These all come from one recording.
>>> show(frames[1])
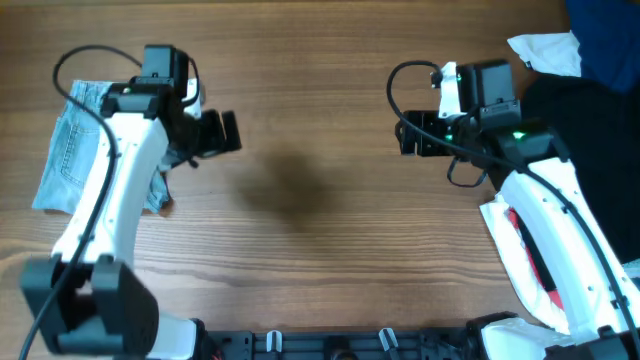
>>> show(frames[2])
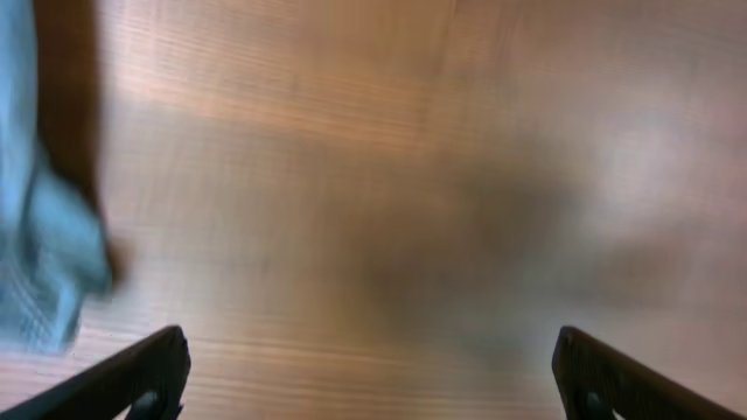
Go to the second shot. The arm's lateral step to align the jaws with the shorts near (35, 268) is 16 cm to the left.
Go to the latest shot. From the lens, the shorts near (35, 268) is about 18 cm away.
